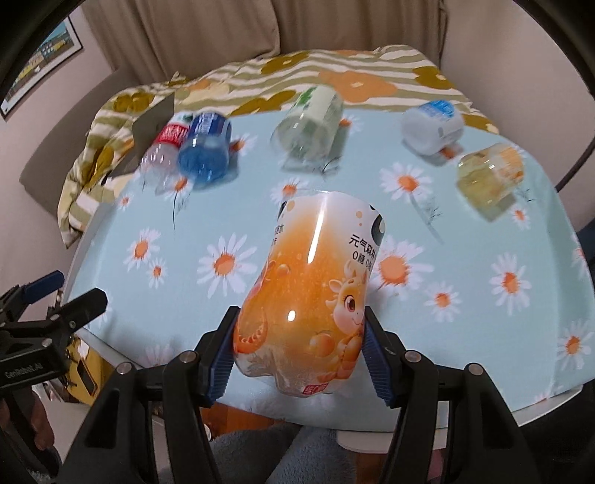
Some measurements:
Query: If depth keying removed only the more distant of the orange cartoon-label cup and the blue bottle at column 203, row 158, would the blue bottle at column 203, row 158 stay in the picture?
Result: no
Query: Which direction would be a mistaken instruction for sliding from the orange cartoon-label cup over to the blue bottle at column 203, row 158 in this image, left or right?
Result: right
Query: If the picture were mirrored horizontally, on which side of the blue bottle at column 203, row 158 would the orange cartoon-label cup show up, right or left?
Result: left
